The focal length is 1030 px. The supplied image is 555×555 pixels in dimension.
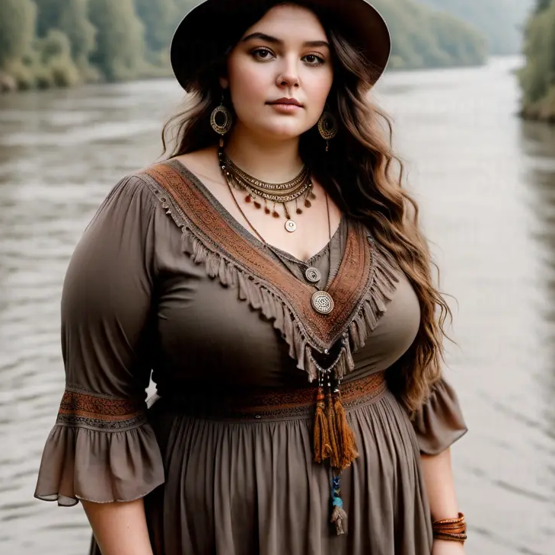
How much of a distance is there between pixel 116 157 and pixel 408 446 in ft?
59.3

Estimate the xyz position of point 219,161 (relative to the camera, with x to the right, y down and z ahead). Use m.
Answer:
(-0.12, -0.24, 2.13)

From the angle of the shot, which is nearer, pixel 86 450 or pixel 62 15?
pixel 86 450

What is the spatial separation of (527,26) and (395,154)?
141ft

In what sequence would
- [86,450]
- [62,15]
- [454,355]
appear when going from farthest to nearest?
[62,15] → [454,355] → [86,450]

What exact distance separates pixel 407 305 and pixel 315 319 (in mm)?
240

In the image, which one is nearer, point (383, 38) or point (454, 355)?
point (383, 38)

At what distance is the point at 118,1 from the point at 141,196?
69.1m

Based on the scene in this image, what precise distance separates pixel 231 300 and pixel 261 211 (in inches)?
10.3

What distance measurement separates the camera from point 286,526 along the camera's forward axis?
1.97 metres

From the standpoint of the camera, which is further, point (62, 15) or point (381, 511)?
point (62, 15)

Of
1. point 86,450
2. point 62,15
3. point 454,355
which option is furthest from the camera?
point 62,15

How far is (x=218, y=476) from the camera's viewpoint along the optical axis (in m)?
1.95

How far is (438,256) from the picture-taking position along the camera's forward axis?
11.6m

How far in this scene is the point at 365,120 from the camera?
223cm

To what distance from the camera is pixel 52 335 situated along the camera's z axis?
25.6ft

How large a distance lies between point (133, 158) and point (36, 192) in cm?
448

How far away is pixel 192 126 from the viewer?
2158 mm

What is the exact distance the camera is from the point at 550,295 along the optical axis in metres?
9.73

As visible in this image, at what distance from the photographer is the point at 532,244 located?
12.3 m

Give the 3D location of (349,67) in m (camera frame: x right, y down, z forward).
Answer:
(0.15, -0.43, 2.11)

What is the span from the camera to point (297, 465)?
1.98 meters

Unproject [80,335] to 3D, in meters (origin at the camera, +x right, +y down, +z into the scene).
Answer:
(-0.36, 0.11, 1.89)
